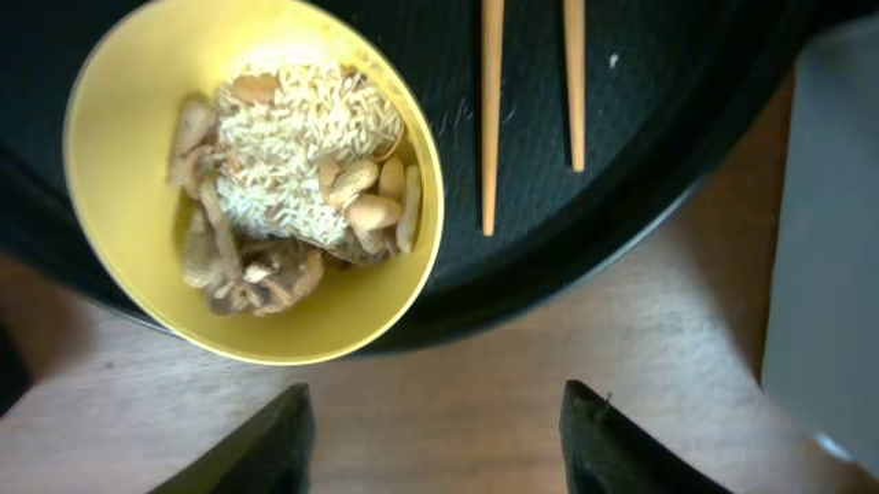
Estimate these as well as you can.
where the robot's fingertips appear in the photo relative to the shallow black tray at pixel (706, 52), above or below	below
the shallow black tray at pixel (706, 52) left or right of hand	right
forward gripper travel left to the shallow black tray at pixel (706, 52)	102 mm
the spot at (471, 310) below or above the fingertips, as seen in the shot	above
